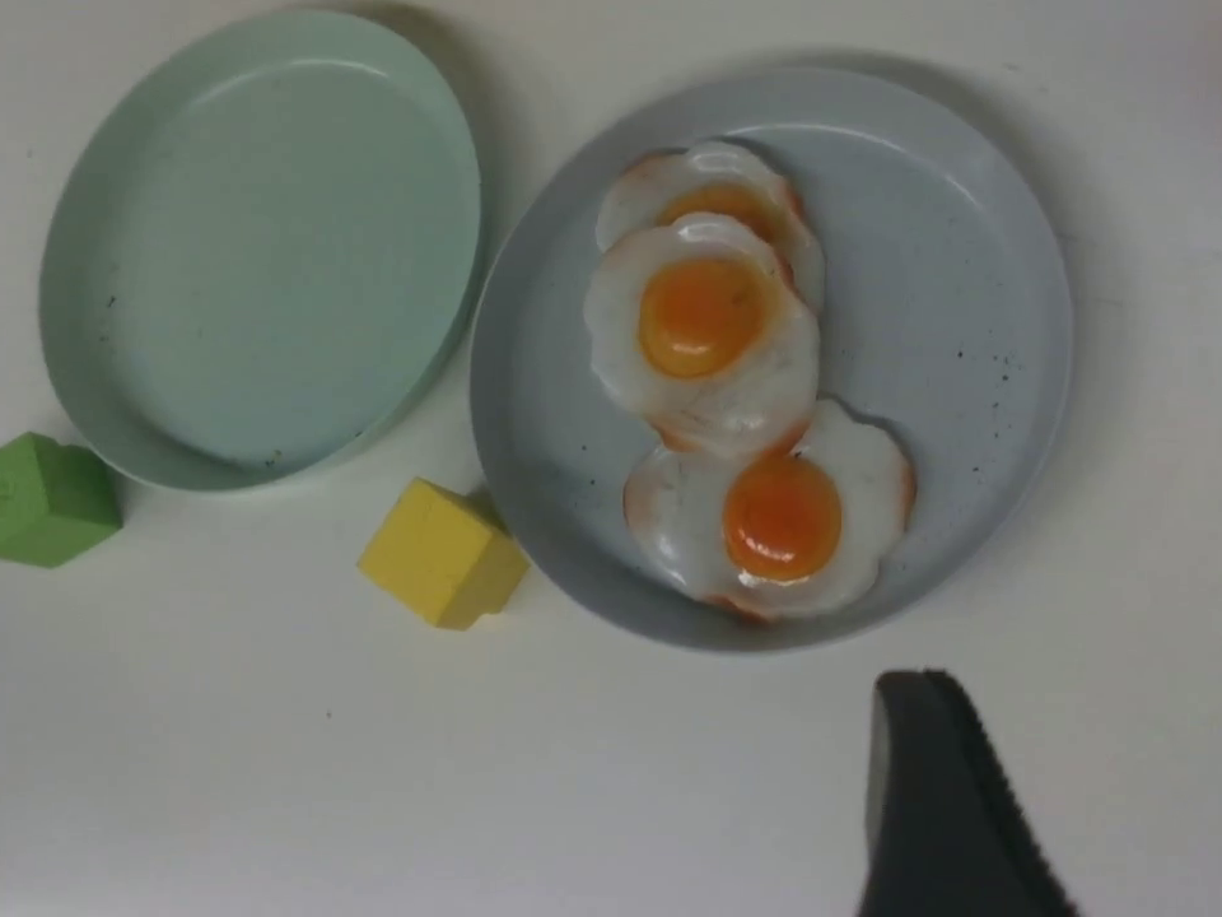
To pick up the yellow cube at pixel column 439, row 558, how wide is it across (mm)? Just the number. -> 46
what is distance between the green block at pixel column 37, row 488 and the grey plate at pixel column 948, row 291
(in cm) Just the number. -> 31.8
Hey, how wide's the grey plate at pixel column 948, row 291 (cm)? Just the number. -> 18.6
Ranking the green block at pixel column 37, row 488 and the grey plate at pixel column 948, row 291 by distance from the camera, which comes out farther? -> green block
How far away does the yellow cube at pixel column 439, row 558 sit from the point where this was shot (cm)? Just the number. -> 35.1
